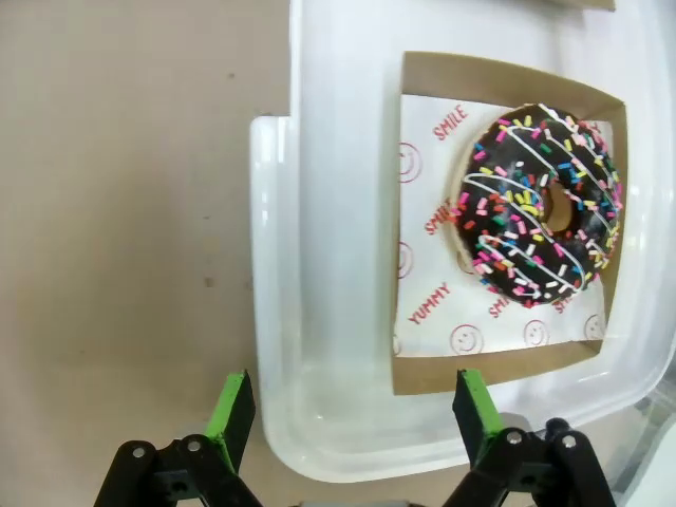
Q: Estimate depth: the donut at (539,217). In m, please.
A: 0.146
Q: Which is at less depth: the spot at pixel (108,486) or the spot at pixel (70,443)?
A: spot at pixel (108,486)
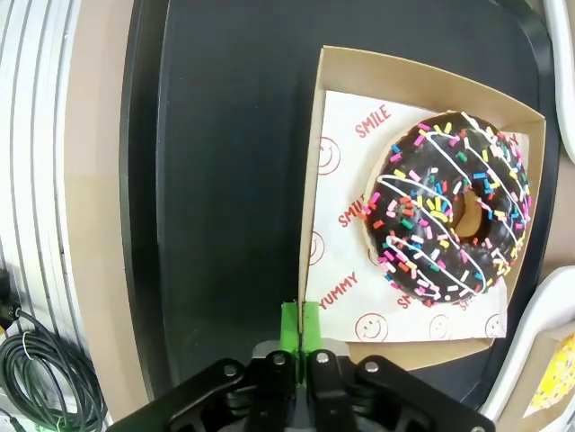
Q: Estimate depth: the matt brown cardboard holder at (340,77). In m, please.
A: 0.132
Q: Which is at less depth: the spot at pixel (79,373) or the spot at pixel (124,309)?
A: spot at pixel (124,309)
